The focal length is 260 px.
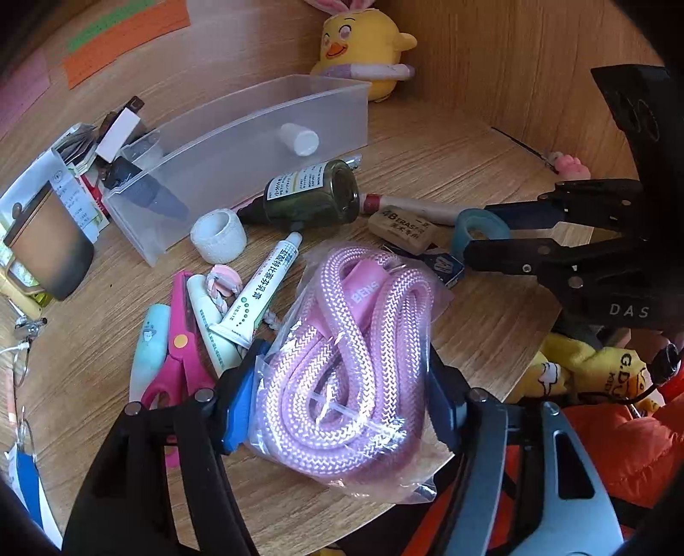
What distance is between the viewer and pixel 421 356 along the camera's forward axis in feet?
0.324

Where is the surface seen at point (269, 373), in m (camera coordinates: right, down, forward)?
(-0.028, 0.037, 0.093)

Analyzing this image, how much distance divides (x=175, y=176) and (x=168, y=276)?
7.8 cm

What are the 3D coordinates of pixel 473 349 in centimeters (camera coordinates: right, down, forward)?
(7.0, 3.9, 12.4)

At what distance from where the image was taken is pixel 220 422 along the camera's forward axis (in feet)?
0.217

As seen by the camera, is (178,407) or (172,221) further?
(172,221)

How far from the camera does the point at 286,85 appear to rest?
11.41 inches

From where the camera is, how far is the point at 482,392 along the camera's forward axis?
0.072 metres

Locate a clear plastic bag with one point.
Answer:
[346,355]

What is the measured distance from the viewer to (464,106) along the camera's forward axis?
32.0cm

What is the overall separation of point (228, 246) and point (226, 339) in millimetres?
71

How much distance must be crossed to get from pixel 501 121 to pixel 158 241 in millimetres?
449

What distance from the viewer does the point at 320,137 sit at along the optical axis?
0.733 ft

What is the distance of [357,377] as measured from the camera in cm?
9.3

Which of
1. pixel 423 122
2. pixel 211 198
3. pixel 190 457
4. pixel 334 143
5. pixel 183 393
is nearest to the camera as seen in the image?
pixel 190 457

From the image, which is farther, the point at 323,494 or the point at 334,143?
the point at 334,143

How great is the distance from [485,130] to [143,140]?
0.454 m

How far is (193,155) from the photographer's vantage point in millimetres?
156
